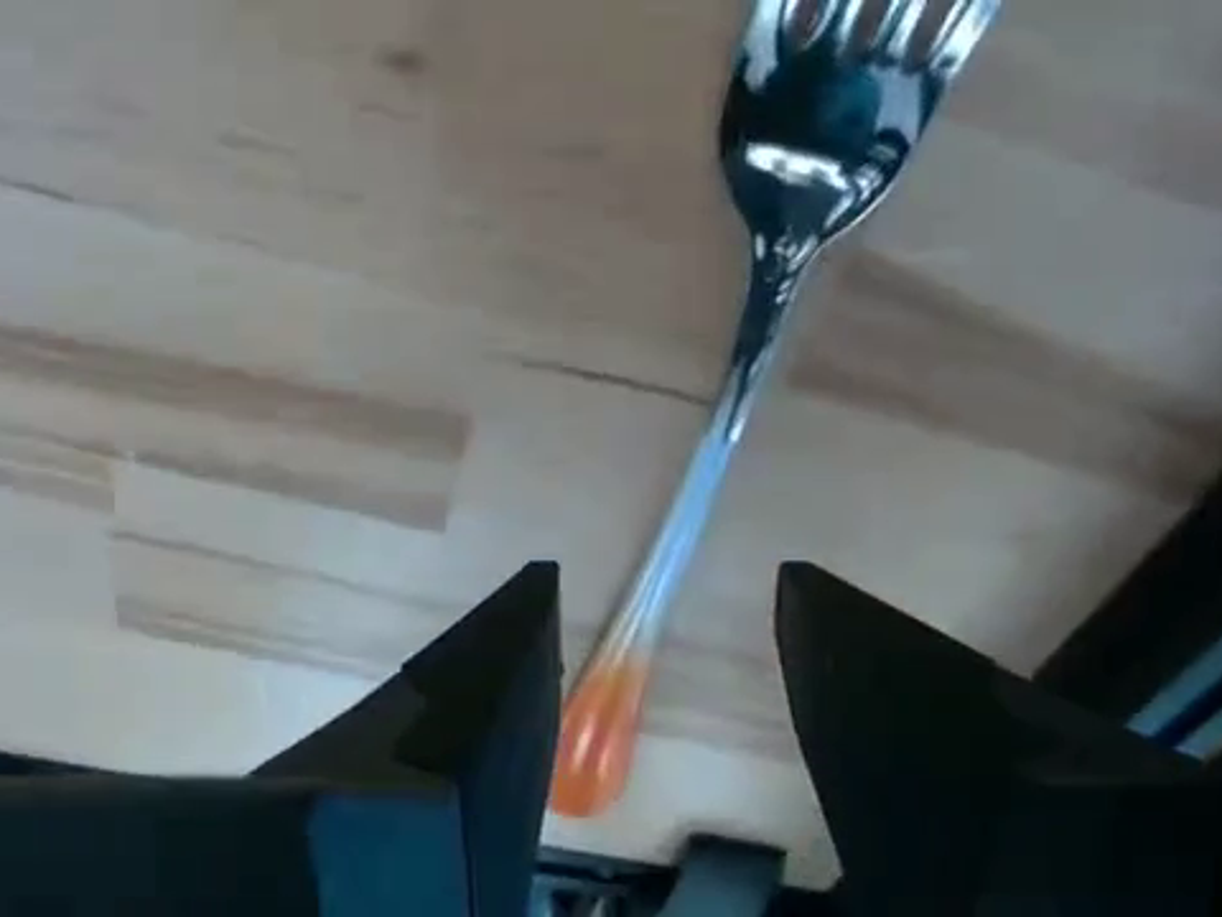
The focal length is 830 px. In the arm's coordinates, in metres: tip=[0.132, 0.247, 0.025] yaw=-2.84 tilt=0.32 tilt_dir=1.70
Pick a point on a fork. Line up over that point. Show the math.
Fork: pixel (737, 411)
Spot straight below the gripper: (673, 444)
Gap right in the image: about 0.009 m
Gap up in the image: about 0.007 m
Image right, in the arm's axes = (cos(yaw), sin(yaw)) = (cos(-2.84), sin(-2.84)) = (-0.955, -0.297)
Image up, in the arm's axes = (-sin(yaw), cos(yaw)) = (0.297, -0.955)
Move = gap right * image right + gap up * image up = 0.009 * (-0.955, -0.297) + 0.007 * (0.297, -0.955) = (-0.007, -0.009) m
Target = tip + move = (0.132, 0.247) + (-0.007, -0.009) = (0.125, 0.238) m
Length of the move = sqrt((-0.007)^2 + (-0.009)^2) = 0.011 m
Already lined up (within 0.02 m)? 0.011 < 0.02, so yes
